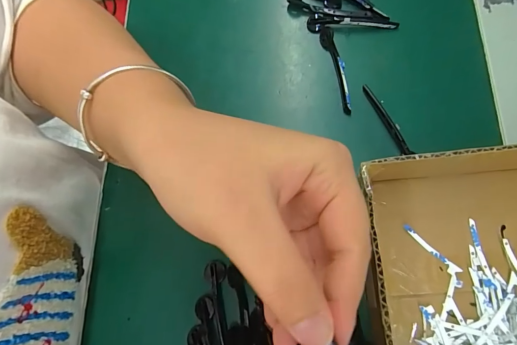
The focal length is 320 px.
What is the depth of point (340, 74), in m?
0.251
